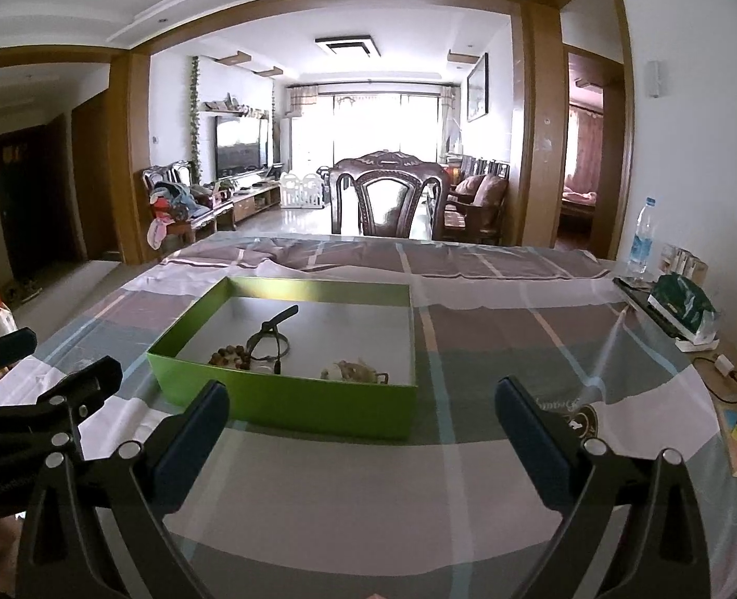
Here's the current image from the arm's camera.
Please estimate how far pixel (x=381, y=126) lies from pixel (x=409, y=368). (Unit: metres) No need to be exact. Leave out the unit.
5.8
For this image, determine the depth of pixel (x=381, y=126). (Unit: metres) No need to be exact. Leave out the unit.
5.2
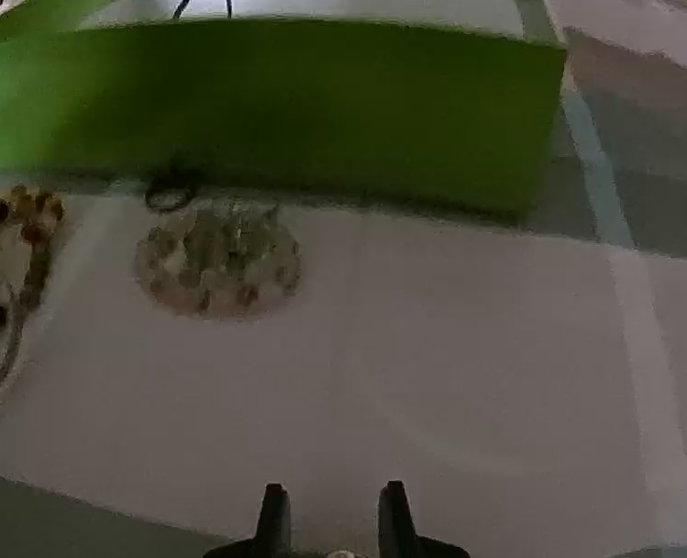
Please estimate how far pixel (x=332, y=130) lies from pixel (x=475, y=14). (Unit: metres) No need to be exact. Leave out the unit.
0.2
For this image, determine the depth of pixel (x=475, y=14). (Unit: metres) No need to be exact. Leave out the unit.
0.3
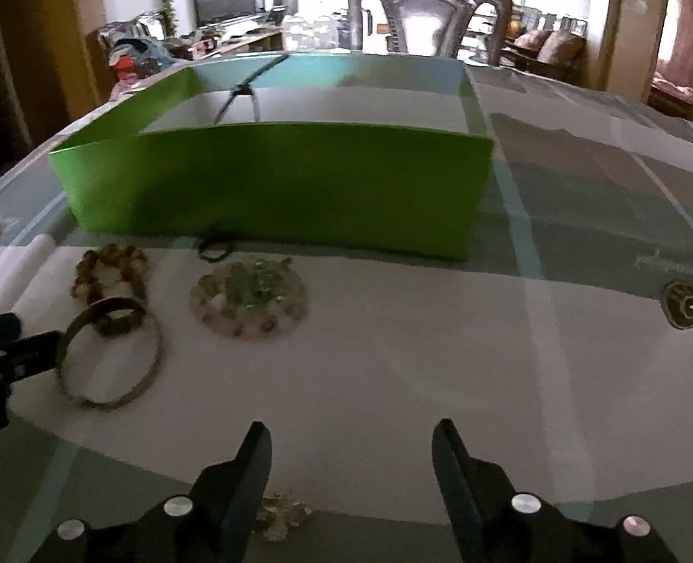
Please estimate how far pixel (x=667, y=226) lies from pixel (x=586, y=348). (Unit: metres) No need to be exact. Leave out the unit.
0.2
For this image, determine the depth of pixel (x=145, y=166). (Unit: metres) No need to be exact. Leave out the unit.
0.2
